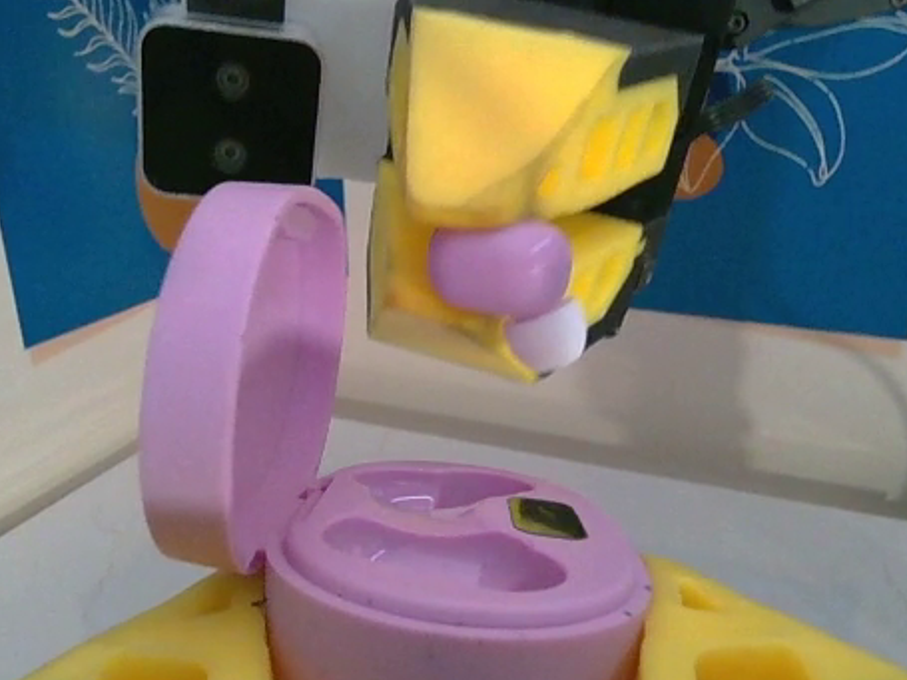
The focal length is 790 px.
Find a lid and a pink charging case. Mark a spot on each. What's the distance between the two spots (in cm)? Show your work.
Lid: at (250, 314), depth ~ 6.4 cm
Pink charging case: at (457, 607), depth ~ 6.3 cm
Gap in the image plane ~ 2.9 cm
Depth gap = 6.4 - 6.3 = 0.1 cm
Straight-line distance = sqrt(gap in the image plane**2 + depth gap**2) = sqrt(2.9**2 + 0.1**2) = 2.9 cm
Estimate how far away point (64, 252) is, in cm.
67.0
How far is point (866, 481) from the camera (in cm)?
68.1
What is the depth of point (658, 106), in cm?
13.6
